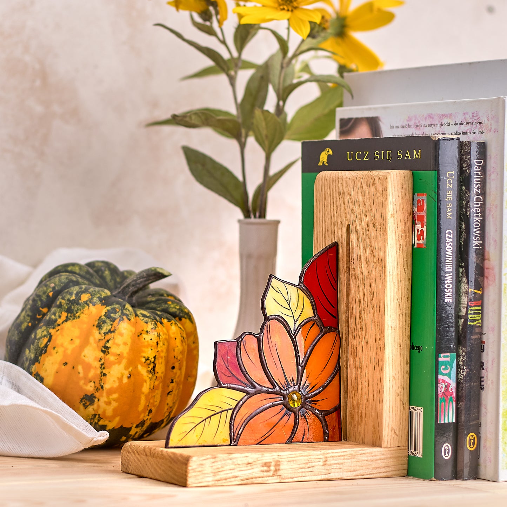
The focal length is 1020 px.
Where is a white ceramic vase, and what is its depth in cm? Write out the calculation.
Pixel: (255, 269)
Endpoints: (246, 331), (261, 218)
Size in the image = sqrt((261 - 246)**2 + (331 - 218)**2) = 114 px
Real size ~ 8.4 cm
Depth = focal length * real size / size in the image = 1020 * 8.4 / 114 = 75.2 cm
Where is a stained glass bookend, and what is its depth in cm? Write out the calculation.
Pixel: (311, 361)
Endpoints: (232, 482), (410, 181)
Size in the image = sqrt((410 - 232)**2 + (482 - 181)**2) = 350 px
Real size ~ 19.9 cm
Depth = focal length * real size / size in the image = 1020 * 19.9 / 350 = 58.0 cm
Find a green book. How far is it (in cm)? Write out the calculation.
Pixel: (421, 260)
Endpoints: (370, 138), (433, 475)
Size in the image = sqrt((433 - 370)**2 + (475 - 138)**2) = 343 px
Real size ~ 19.6 cm
Depth = focal length * real size / size in the image = 1020 * 19.6 / 343 = 58.3 cm
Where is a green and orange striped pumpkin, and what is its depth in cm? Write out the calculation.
Pixel: (109, 346)
Endpoints: (33, 294), (188, 400)
Size in the image = sqrt((188 - 33)**2 + (400 - 294)**2) = 188 px
Real size ~ 11.9 cm
Depth = focal length * real size / size in the image = 1020 * 11.9 / 188 = 64.6 cm
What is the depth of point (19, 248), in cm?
80.1
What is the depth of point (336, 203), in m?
0.61
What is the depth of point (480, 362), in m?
0.58
